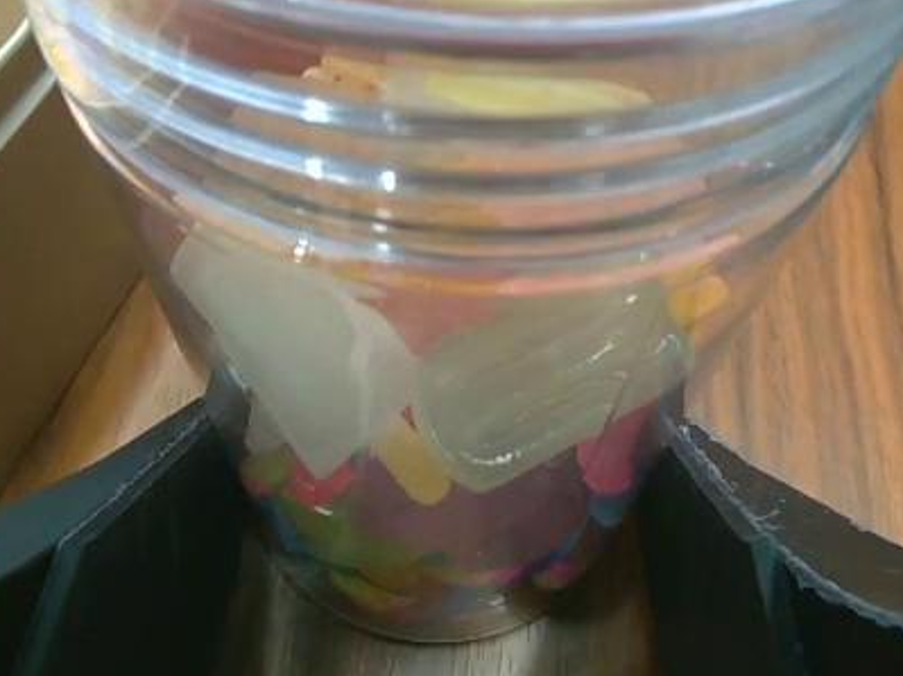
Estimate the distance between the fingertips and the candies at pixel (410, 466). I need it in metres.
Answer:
0.064 metres
